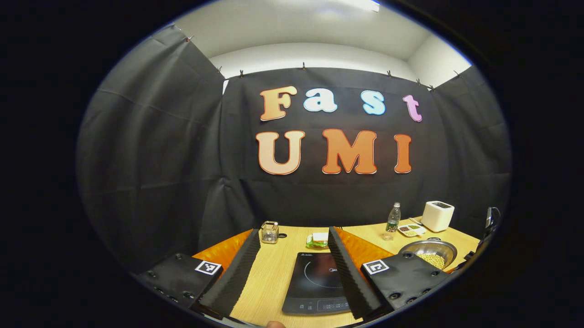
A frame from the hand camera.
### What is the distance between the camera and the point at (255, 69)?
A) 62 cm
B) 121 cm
B)

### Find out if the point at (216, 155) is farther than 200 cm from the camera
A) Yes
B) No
B)

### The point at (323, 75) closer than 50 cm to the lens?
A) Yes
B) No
B)

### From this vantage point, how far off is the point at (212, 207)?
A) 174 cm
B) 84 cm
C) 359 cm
B)

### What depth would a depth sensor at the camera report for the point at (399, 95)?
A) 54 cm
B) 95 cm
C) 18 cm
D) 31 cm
B)

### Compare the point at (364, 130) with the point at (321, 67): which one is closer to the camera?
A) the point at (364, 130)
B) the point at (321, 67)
A)

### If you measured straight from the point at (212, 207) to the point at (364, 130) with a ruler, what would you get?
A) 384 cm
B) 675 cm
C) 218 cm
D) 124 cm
D)

